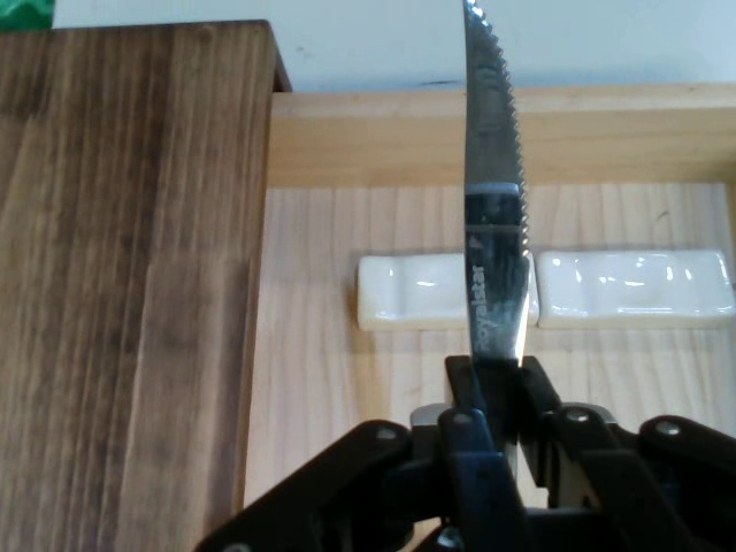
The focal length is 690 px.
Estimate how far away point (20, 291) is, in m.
0.333
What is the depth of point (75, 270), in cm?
33.4
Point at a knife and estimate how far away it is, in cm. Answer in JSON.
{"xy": [497, 244], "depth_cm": 17.0}
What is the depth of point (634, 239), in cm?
42.7
